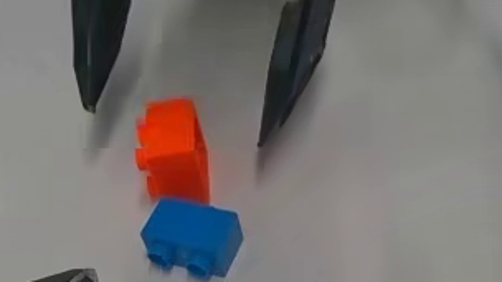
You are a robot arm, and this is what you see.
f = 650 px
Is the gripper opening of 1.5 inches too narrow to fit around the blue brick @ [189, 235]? no
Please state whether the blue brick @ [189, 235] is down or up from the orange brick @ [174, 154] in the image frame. down
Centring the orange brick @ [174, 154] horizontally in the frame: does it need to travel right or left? right
